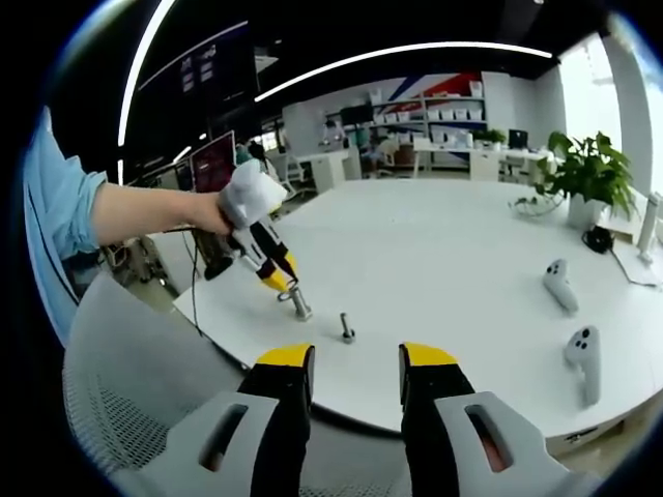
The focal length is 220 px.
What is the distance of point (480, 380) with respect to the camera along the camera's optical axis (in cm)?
21.4

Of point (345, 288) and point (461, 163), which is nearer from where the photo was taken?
point (345, 288)

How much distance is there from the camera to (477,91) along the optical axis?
132.01 inches

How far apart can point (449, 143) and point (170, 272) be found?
379.3 centimetres

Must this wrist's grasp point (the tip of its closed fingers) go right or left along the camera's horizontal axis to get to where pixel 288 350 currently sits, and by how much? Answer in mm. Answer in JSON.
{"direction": "left", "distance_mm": 40}

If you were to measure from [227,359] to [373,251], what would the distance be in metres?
0.42

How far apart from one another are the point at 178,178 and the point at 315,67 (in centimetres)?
428.4

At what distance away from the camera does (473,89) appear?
3.37 meters

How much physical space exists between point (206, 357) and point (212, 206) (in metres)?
0.29

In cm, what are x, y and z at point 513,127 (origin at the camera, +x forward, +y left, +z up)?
(333.6, -375.7, 276.2)

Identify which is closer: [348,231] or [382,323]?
[382,323]

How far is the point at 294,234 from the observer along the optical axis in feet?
2.45

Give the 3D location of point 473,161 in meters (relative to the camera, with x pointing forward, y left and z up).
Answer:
(2.349, -1.637, 1.148)

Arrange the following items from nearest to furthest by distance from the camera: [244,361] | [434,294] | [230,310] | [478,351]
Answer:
1. [478,351]
2. [244,361]
3. [434,294]
4. [230,310]

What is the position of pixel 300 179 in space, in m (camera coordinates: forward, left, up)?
(4.042, 0.910, 1.351)

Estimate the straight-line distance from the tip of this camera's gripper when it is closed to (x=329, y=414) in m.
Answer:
0.19

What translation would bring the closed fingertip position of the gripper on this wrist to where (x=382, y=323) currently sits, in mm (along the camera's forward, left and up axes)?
(220, -47, -68)

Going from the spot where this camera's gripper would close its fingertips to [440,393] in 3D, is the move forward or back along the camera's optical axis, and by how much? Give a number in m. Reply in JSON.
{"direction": "back", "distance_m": 0.068}

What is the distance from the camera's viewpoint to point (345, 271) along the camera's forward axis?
1.635ft

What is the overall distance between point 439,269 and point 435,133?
17.057 ft

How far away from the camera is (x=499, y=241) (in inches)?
19.03

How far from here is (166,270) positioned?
1581 mm

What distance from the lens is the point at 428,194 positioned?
0.89m

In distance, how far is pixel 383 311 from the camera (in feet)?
1.22

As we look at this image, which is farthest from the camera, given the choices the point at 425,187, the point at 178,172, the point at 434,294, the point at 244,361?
the point at 178,172

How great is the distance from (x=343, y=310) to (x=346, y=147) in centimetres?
482.3

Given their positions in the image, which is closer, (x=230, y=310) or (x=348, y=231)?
(x=230, y=310)
